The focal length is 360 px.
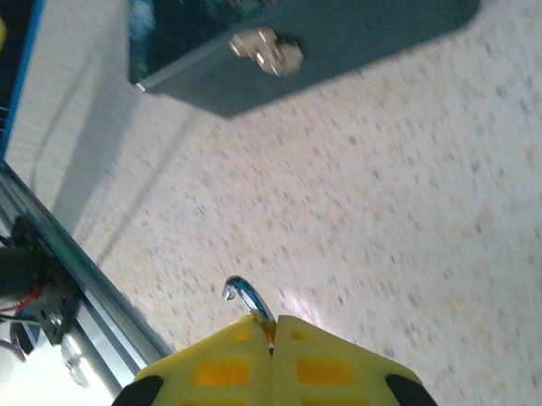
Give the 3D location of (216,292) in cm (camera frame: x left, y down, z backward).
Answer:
(3.8, 6.2, -24.8)

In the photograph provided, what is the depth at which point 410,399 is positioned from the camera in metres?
0.056

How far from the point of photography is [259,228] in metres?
0.231

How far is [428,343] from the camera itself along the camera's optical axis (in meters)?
0.164

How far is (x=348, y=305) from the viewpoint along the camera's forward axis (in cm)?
18.9

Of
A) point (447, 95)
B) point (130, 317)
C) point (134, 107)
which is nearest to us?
point (447, 95)

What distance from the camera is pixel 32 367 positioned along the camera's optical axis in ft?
1.369

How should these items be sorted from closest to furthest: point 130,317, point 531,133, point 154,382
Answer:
point 154,382 → point 531,133 → point 130,317

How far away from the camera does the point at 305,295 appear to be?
205 millimetres

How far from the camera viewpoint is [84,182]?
38.4 cm

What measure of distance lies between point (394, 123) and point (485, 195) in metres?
0.056

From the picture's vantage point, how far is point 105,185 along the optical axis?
1.172 feet

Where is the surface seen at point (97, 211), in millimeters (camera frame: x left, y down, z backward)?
(176, 8, -361)

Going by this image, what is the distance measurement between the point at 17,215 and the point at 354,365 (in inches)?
21.00

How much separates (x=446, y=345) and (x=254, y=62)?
6.37 inches

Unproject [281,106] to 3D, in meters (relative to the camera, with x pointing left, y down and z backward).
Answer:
(-0.006, -0.062, -0.231)

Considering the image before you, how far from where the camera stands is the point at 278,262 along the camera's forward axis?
0.219 meters

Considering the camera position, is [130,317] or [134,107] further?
[134,107]

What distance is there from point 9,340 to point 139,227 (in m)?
0.307

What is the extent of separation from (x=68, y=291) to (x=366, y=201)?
32.4 cm

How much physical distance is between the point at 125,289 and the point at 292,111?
217 millimetres

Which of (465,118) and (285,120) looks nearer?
(465,118)

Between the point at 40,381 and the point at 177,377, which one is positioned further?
the point at 40,381
